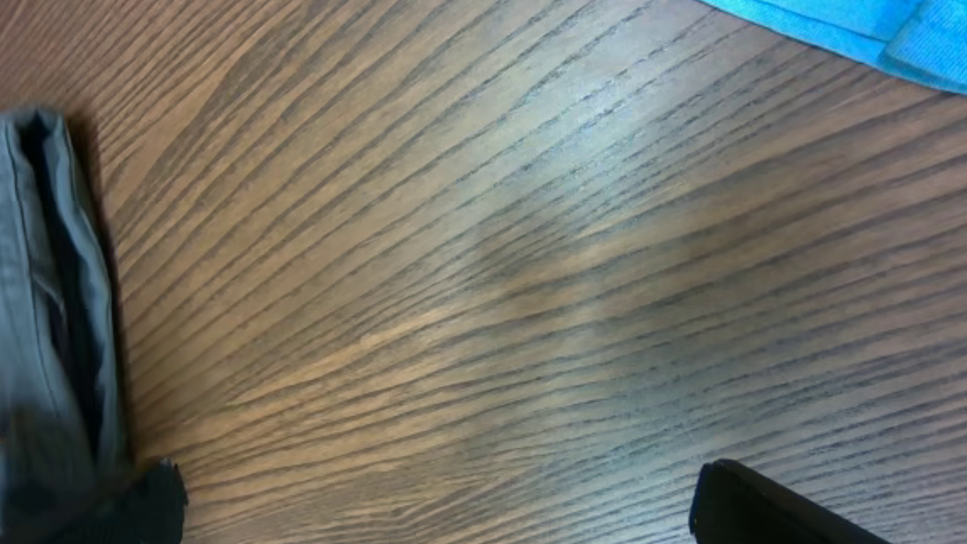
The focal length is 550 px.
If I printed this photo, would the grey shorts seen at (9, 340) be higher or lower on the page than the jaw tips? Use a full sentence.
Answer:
In the photo, the grey shorts seen at (9, 340) appears higher than the jaw tips.
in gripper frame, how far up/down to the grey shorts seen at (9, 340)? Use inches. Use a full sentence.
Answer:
In the gripper's own frame, the vertical correction needed to align with the grey shorts seen at (9, 340) is 2.6 inches down.
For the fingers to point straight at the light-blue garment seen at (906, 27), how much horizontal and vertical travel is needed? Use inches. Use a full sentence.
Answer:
In the wrist camera view, aligning the jaws with the light-blue garment seen at (906, 27) takes a move of 4.4 inches to the right and 2.9 inches up.
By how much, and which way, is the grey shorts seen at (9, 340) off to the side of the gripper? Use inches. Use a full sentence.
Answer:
The left/right gap between the gripper fingers and the grey shorts seen at (9, 340) measures 8.5 inches to the left.
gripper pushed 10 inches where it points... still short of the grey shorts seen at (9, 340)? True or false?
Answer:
False.
